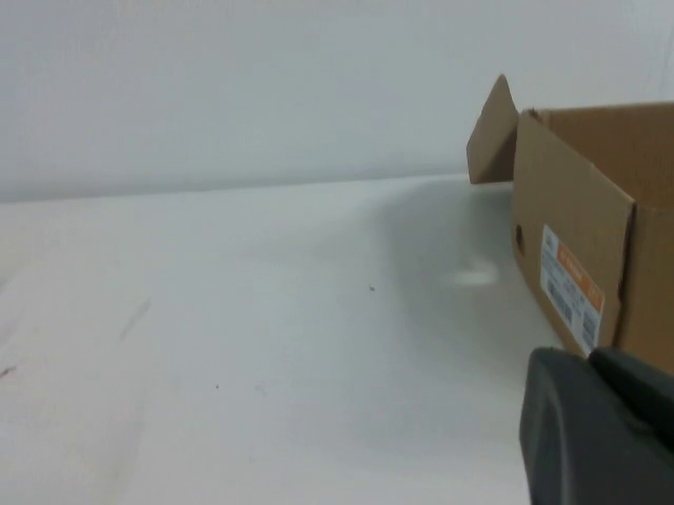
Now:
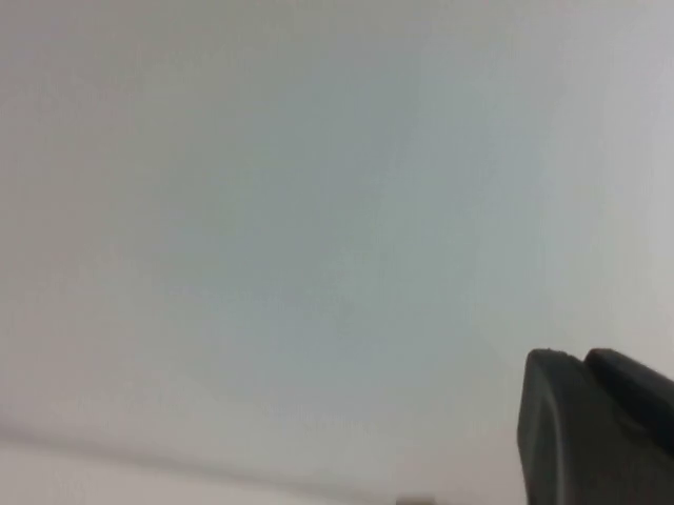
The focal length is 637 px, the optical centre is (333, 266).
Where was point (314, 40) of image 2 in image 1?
out of view
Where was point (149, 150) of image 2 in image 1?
out of view
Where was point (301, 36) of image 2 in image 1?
out of view
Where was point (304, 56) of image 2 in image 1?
out of view
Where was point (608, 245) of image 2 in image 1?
out of view
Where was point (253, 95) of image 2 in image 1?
out of view
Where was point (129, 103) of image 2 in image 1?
out of view
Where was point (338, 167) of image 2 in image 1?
out of view
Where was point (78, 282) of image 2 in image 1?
out of view
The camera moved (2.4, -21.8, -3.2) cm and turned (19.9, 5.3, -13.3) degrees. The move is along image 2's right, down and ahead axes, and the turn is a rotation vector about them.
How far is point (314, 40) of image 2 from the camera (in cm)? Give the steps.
Match in image 1: out of view, so can't triangulate
Estimated depth ≈ 52.7 cm
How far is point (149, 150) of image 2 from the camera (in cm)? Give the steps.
Match in image 1: out of view, so can't triangulate
Estimated depth ≈ 57.0 cm
